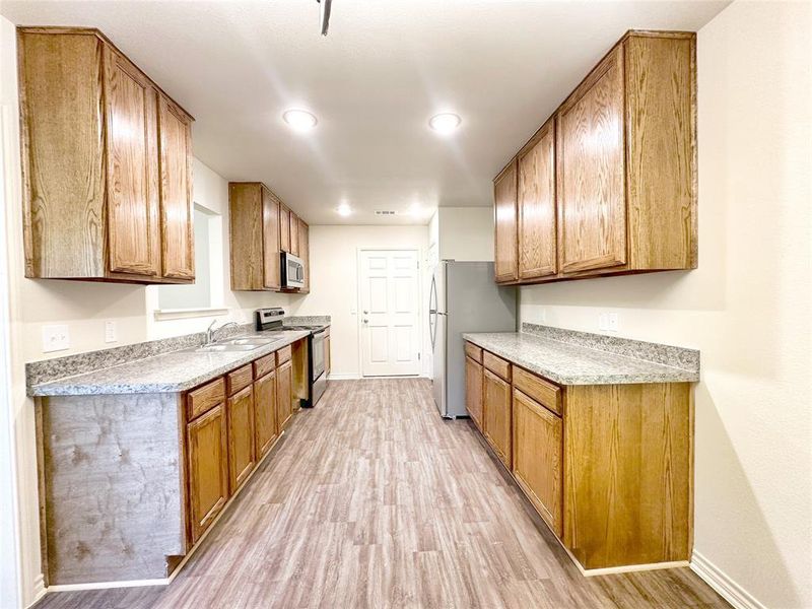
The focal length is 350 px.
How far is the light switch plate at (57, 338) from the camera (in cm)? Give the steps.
Edge pixels: (56, 324), (56, 351)
Physical span ≈ 12.3 cm
Span in pixels = 351 − 324 = 27 px
Depth = focal length × physical span ÷ span in pixels = 350 × 12.3 ÷ 27 = 159.4 cm
